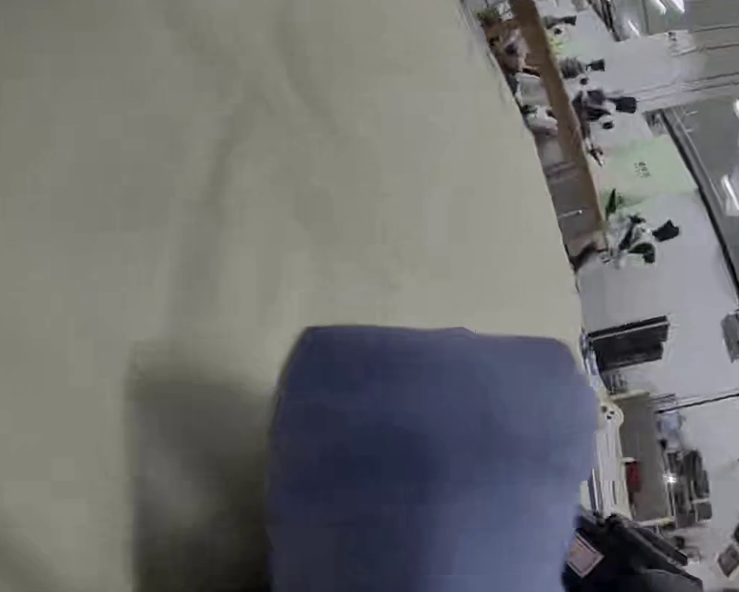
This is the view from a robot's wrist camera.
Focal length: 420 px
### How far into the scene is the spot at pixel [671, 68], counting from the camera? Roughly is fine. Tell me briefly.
It's 4.9 metres away.

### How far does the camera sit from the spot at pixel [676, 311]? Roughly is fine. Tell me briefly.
Its depth is about 5.3 metres.

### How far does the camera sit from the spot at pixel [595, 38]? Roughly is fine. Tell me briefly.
5.6 metres, roughly.

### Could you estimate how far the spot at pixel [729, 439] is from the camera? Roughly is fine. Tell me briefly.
About 4.6 metres from the camera.

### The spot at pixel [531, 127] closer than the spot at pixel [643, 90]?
yes

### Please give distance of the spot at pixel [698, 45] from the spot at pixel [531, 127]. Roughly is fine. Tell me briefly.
roughly 3.8 metres

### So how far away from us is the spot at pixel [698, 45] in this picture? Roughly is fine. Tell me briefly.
The spot at pixel [698, 45] sits about 4.5 metres away.

